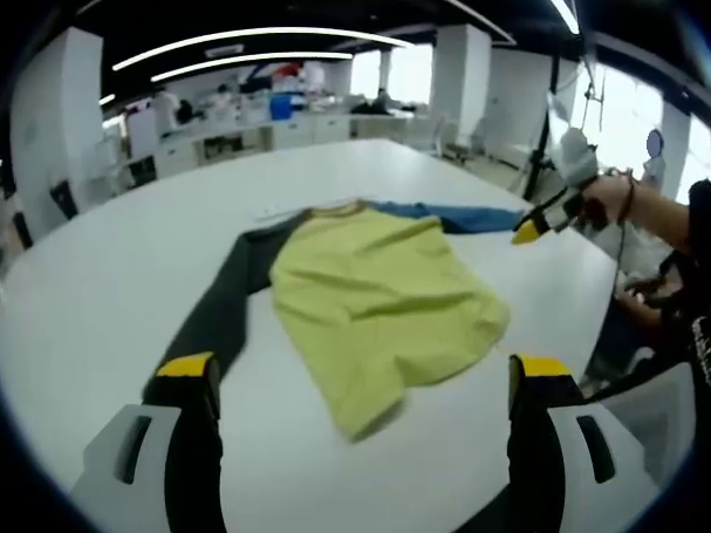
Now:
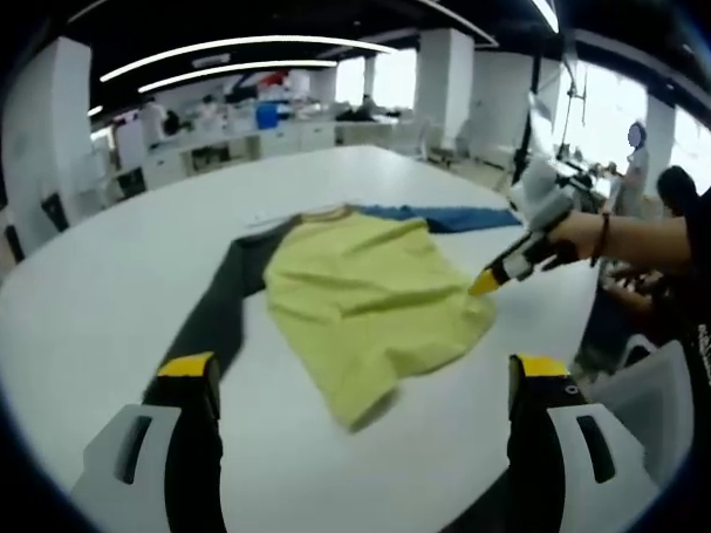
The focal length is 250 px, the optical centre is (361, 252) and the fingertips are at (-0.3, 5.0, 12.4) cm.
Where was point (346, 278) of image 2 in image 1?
[356, 278]
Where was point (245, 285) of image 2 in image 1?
[249, 282]
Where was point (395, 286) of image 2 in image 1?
[406, 289]
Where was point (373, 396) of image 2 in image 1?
[378, 406]
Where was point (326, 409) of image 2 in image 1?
[330, 417]
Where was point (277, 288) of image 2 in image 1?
[283, 286]
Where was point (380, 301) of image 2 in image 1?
[391, 304]
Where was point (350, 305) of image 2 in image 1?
[360, 307]
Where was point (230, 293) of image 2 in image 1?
[234, 290]
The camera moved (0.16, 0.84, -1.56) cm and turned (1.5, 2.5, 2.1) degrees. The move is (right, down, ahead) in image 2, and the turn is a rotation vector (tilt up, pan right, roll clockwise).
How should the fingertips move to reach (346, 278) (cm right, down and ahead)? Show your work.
In image 1: (356, 278)
Lens distortion: small
With the camera's turn undone = (356, 278) rotated by (-1.5, -2.5, -2.1) degrees = (346, 285)
Shift in y = 285 − 278 = 7 px, too small to triangulate
Depth by eye ≈ 35.0 cm
Right of the camera = (x − centre x) × depth ÷ focal length = (346 − 361) × 35.0 ÷ 250 = -2.1 cm
Down from the camera = (y − centre y) × depth ÷ focal length = (278 − 252) × 35.0 ÷ 250 = 3.6 cm
Offset = (right, down, depth) − fingertips = (-2.1, 3.6, 35.0) − (-0.3, 5.0, 12.4) = (-1.8, -1.4, 22.6) cm
Between the fingers? no
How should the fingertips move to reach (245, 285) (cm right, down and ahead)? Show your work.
In image 1: (249, 282)
Lens distortion: small
With the camera's turn undone = (249, 282) rotated by (-1.5, -2.5, -2.1) degrees = (237, 294)
Shift in y = 294 − 285 = 9 px, too small to triangulate
Depth by eye ≈ 33.3 cm
Right of the camera ≈ -16.8 cm
Down from the camera ≈ 4.7 cm
Offset = (right, down, depth) − fingertips = (-16.8, 4.7, 33.3) − (-0.3, 5.0, 12.4) = (-16.5, -0.3, 20.9) cm
Between the fingers? no
